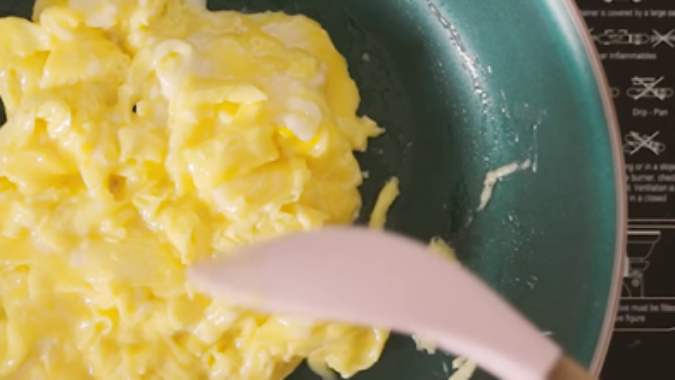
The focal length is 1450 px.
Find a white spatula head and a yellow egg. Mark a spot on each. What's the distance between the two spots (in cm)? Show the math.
White spatula head: pixel (384, 296), depth ≈ 37.1 cm
Yellow egg: pixel (121, 209), depth ≈ 48.1 cm
Offset in the image plane ≈ 7.5 cm
Depth offset = 48.1 - 37.1 = 11.0 cm
Straight-line distance = sqrt(offset in the image plane^2 + depth offset^2) = sqrt(7.5^2 + 11.0^2) = 13.3 cm
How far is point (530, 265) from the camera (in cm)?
48.7
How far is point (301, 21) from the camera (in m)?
0.496
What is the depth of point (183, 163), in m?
0.477
